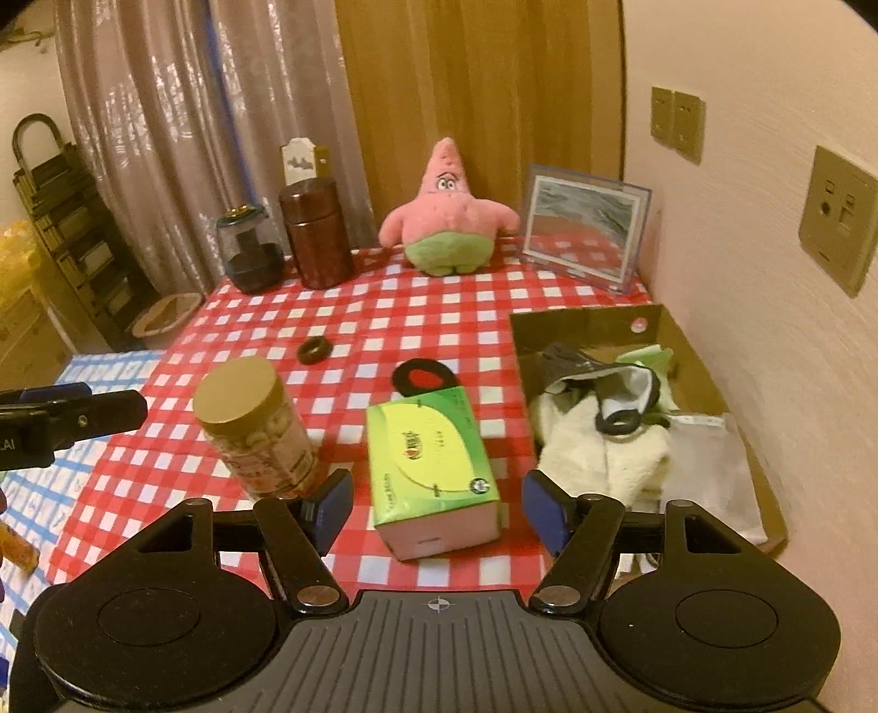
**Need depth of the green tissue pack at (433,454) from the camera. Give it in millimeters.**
Roughly 332 mm from the viewpoint.

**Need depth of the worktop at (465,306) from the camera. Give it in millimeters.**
Roughly 636 mm from the viewpoint.

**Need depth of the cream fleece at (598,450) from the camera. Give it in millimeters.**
Roughly 329 mm from the viewpoint.

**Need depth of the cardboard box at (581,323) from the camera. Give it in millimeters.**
Roughly 500 mm from the viewpoint.

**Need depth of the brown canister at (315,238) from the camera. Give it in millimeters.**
Roughly 681 mm from the viewpoint.

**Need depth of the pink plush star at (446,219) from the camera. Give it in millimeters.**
Roughly 635 mm from the viewpoint.

